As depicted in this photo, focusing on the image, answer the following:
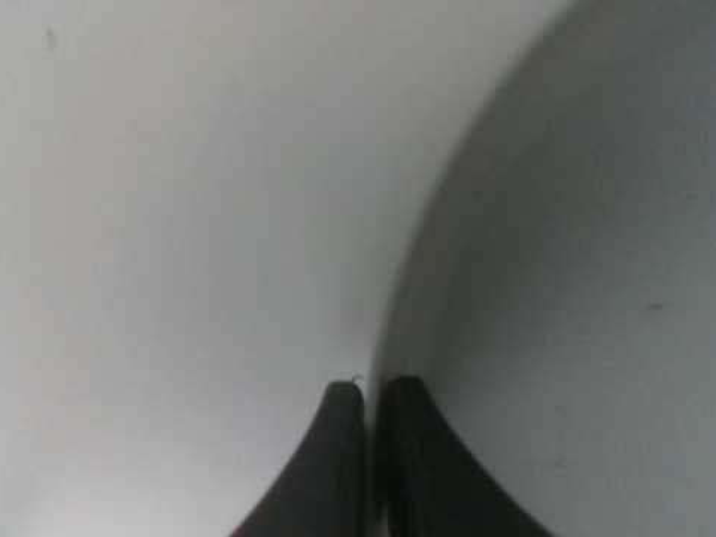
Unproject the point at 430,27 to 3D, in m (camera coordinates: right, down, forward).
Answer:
(0.011, -0.038, 0.108)

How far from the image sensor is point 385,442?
4.21 inches

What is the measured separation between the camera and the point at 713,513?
140 mm

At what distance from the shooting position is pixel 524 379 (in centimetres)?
13.1

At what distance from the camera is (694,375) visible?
5.17 inches

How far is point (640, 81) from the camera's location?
4.55 inches

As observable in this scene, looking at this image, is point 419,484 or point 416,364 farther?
point 416,364

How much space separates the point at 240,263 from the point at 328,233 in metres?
0.017

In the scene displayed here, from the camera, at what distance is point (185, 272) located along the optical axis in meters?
0.123

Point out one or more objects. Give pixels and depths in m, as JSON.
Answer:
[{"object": "grey bowl", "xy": [621, 224], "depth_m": 0.123}]

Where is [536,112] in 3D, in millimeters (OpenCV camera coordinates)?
(31, -27, 116)

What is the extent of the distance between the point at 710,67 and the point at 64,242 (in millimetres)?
116

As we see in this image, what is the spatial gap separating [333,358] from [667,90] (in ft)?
0.248

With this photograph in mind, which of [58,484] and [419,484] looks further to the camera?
[58,484]

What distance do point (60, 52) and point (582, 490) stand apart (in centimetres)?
12.7

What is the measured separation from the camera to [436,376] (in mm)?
131

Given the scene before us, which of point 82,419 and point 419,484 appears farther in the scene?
point 82,419

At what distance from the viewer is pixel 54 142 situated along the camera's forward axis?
0.380ft
